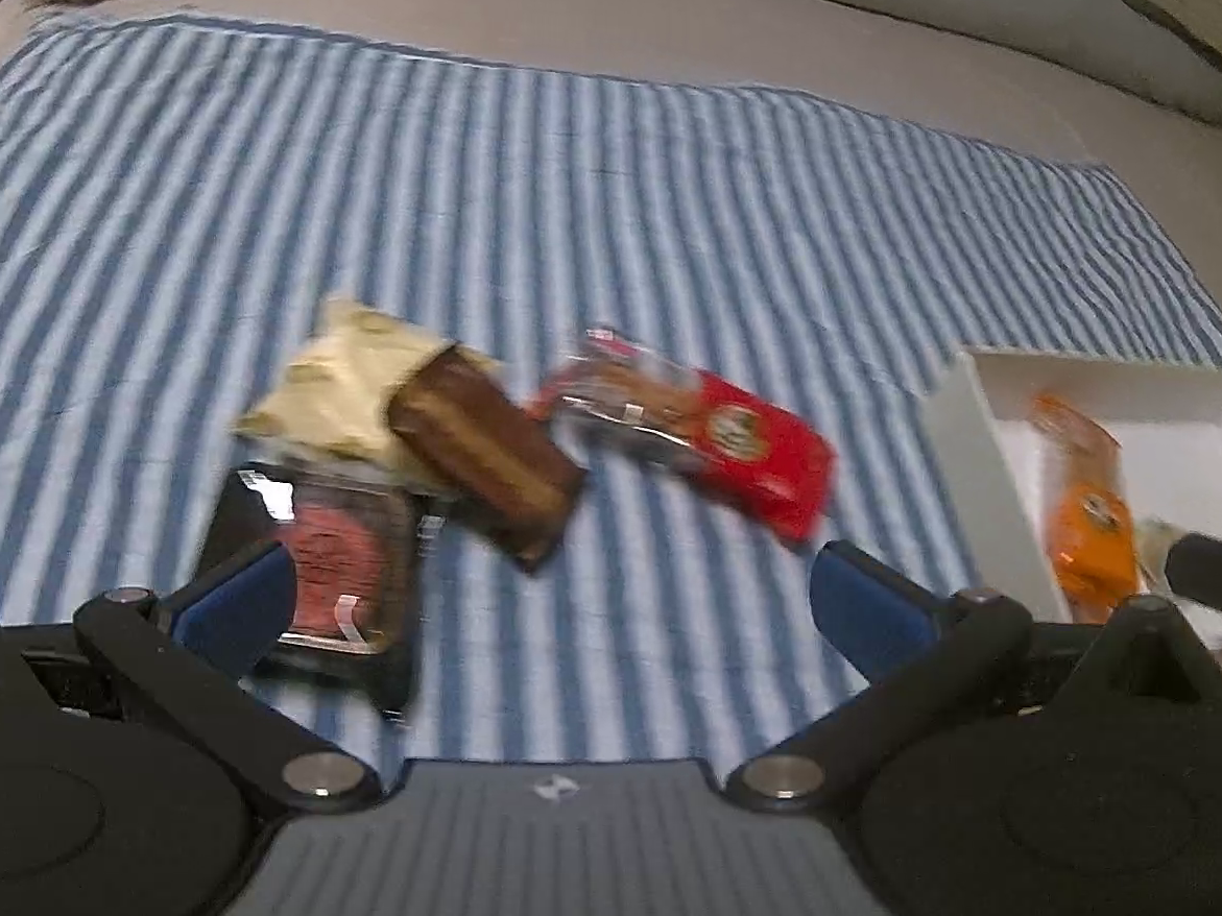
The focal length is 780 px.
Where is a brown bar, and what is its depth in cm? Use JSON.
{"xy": [488, 456], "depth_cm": 29.0}
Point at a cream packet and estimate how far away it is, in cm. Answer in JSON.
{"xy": [348, 383], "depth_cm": 30.3}
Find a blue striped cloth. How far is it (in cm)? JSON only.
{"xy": [452, 190], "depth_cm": 43.3}
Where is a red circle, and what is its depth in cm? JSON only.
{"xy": [342, 555], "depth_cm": 25.1}
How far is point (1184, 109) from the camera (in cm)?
90.1
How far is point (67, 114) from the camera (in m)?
0.374
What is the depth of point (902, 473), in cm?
35.5
